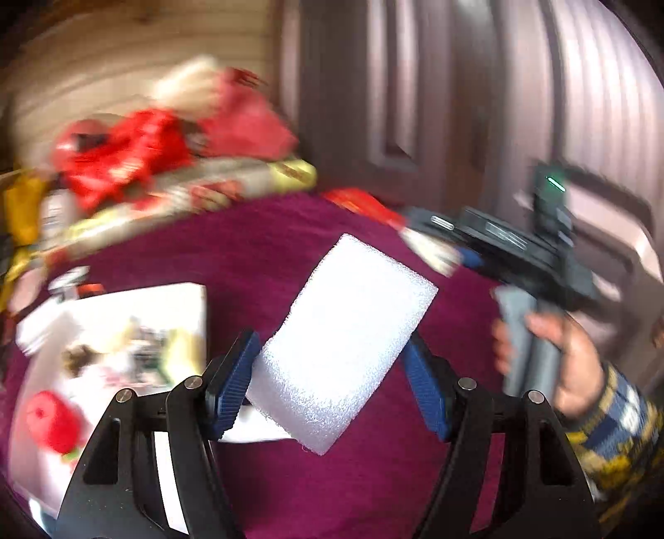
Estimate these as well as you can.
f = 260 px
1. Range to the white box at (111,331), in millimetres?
Looks like 257 mm.
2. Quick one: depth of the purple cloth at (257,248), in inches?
Somewhere near 19 in.
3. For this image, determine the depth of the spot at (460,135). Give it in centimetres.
Roughly 48 cm from the viewpoint.
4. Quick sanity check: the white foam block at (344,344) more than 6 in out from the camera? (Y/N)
N
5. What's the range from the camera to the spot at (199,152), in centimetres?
It's about 78 cm away.
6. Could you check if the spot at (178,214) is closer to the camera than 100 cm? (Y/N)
Y
